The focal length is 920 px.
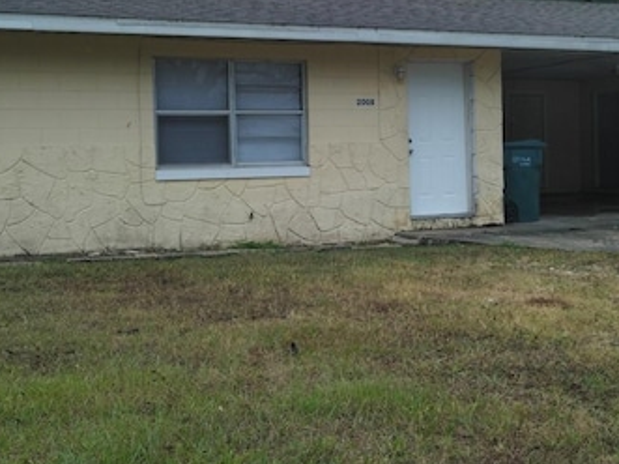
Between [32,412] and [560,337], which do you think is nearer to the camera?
[32,412]

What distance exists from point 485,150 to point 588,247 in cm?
258

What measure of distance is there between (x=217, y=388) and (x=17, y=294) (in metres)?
3.57

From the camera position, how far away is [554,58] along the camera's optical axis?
46.5ft

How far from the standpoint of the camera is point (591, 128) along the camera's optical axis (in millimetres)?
19303

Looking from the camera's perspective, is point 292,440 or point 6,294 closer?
point 292,440

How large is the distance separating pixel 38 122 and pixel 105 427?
273 inches

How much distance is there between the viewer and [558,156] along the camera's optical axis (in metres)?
19.6

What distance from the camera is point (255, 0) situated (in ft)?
38.8

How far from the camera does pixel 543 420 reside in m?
4.22

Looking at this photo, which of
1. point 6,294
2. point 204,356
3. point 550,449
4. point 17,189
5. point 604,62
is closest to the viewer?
point 550,449

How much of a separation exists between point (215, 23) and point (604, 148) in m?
11.6

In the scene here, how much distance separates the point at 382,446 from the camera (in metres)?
3.89

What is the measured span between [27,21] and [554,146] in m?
12.9

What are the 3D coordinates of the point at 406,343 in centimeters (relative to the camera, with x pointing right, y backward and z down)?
(60, -569, 68)

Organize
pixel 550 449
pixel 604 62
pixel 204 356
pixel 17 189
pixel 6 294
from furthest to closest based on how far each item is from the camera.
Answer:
pixel 604 62 → pixel 17 189 → pixel 6 294 → pixel 204 356 → pixel 550 449

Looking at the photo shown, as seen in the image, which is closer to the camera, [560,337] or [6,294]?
[560,337]

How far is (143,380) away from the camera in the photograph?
4.83m

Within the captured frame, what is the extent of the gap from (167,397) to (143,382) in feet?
1.00

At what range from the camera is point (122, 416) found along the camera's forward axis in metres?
4.23

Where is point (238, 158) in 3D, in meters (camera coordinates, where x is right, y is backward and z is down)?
(-0.87, -11.24, -0.91)

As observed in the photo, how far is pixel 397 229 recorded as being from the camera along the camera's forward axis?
12.0 meters

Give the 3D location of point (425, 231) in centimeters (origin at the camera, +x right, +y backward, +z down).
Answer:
(152, -1202, -2)
